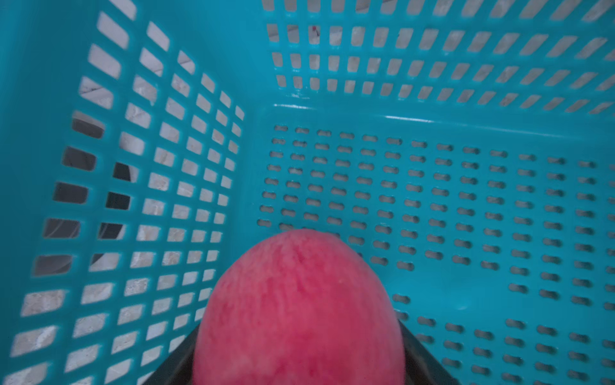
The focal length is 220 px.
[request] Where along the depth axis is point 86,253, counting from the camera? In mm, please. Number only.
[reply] 77
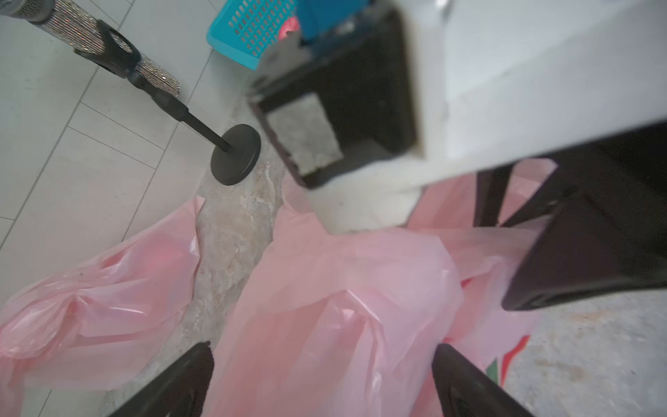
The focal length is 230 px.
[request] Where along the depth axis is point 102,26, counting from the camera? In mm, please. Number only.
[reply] 252
